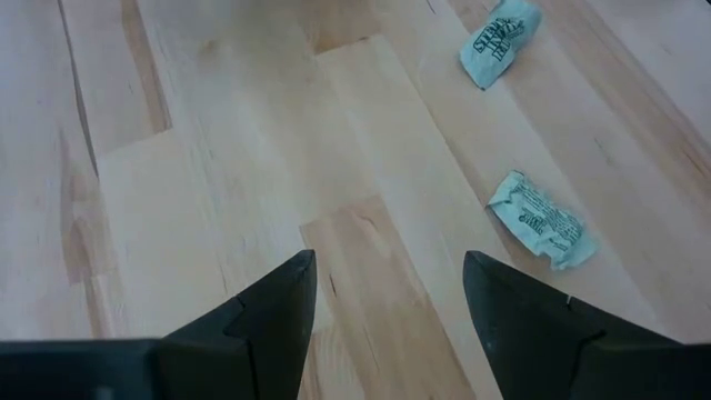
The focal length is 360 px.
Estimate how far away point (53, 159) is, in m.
0.190
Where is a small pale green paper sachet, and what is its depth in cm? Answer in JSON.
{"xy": [487, 53], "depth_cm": 19.7}
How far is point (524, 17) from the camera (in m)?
0.198
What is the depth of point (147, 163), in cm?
18.8
